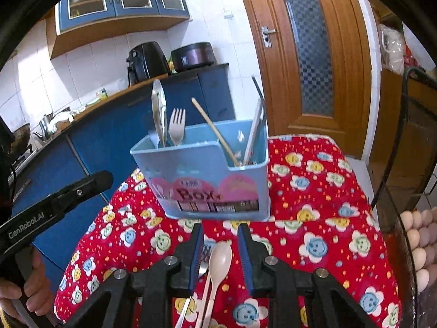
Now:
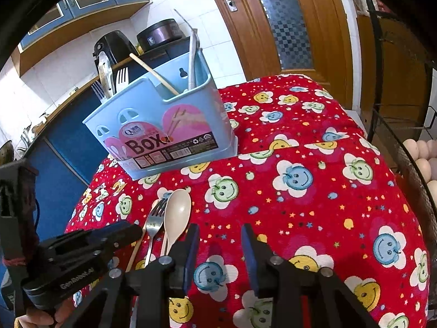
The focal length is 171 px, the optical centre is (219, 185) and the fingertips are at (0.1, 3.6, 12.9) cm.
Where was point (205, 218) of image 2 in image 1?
[244, 269]
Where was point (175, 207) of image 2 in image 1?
[219, 257]
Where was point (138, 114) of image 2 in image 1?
[198, 170]
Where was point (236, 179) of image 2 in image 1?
[272, 242]
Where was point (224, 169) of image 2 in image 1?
[262, 231]
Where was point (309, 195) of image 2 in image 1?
[322, 262]
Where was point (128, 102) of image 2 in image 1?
[193, 158]
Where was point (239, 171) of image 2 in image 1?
[275, 236]
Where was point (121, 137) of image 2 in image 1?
[175, 184]
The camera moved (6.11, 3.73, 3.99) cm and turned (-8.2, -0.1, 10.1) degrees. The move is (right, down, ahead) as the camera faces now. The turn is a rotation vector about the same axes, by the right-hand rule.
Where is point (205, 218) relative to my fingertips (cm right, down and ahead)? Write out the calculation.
Same point in image 1: (244, 269)
Lens distortion: too large to triangulate
Depth ≈ 16.9 cm
Right of the camera = (x - centre x) × depth / focal length = (205 - 219) × 16.9 / 171 = -1.4 cm
Down from the camera = (y - centre y) × depth / focal length = (218 - 185) × 16.9 / 171 = 3.3 cm
Offset = (right, down, depth) - fingertips = (-1.4, 3.3, 16.9) - (0.1, 3.6, 12.9) = (-1.5, -0.3, 4.0) cm
Between the fingers? no
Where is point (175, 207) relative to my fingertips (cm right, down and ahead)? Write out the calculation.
Same point in image 1: (219, 257)
Lens distortion: small
Without the rotation = (219, 257) rotated by (8.2, 0.1, -10.1) degrees = (229, 229)
Shift in x = 229 - 175 = 54 px
Pixels from centre = 229 - 219 = 10 px
Depth = (focal length × move right - pixels from centre × move ahead) / shift = (171 × 6.11 - 10 × 3.99) / 54 = (1044.81 - 39.9) / 54 = 1004.91 / 54 = 18.6 cm
Right of the camera ≈ -4.9 cm
Down from the camera ≈ 2.5 cm
Offset = (right, down, depth) - fingertips = (-4.9, 2.5, 18.6) - (0.1, 3.6, 12.9) = (-5.0, -1.1, 5.7) cm
Between the fingers? no
